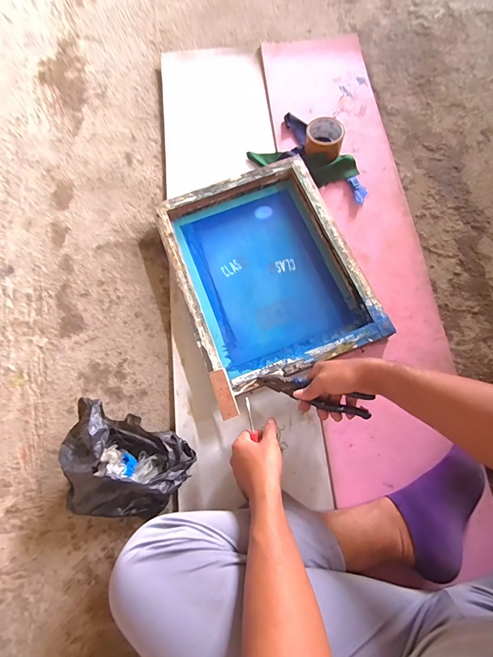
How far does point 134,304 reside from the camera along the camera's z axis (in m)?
0.728

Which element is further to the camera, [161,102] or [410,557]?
[161,102]

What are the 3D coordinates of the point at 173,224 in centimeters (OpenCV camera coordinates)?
(-16.4, -23.3, 75.8)

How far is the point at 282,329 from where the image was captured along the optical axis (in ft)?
2.245

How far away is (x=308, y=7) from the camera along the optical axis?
970 millimetres

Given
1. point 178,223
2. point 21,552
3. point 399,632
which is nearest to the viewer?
point 399,632

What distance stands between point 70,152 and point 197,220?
15.62 inches

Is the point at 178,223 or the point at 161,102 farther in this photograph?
the point at 161,102

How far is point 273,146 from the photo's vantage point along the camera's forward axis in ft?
2.680

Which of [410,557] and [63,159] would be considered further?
[63,159]

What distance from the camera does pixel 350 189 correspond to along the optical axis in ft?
2.507

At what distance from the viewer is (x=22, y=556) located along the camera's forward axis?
1.917ft

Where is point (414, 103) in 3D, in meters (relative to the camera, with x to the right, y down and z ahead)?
(0.423, -0.568, 0.851)

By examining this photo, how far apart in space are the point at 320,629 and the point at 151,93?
1.142 meters

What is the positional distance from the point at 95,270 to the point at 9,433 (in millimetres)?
369

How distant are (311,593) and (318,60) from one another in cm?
114.6

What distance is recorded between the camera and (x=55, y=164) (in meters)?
0.844

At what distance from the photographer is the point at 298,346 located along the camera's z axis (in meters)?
0.669

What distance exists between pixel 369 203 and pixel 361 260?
147mm

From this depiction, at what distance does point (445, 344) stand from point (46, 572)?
2.705 feet

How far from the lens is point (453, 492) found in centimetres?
52.5

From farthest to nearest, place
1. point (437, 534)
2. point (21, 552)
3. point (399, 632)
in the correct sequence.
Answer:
1. point (21, 552)
2. point (437, 534)
3. point (399, 632)

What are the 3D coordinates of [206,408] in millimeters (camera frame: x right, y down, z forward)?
(-77, 152, 642)
